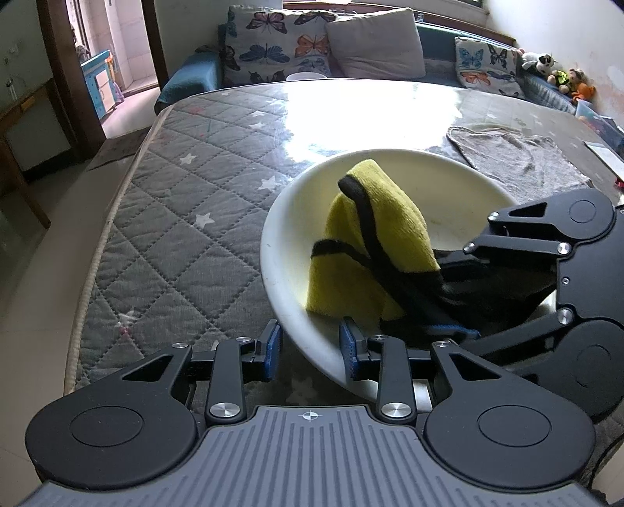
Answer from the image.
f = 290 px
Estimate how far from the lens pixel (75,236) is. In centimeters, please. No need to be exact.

119

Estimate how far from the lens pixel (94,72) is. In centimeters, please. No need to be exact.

176

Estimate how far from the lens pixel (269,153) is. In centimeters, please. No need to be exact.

32

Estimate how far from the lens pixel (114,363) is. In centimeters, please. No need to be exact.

17

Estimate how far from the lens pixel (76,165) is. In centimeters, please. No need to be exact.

163

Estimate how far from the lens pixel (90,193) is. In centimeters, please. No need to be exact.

140

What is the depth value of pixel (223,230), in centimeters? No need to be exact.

25

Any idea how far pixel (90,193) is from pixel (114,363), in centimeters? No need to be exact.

179

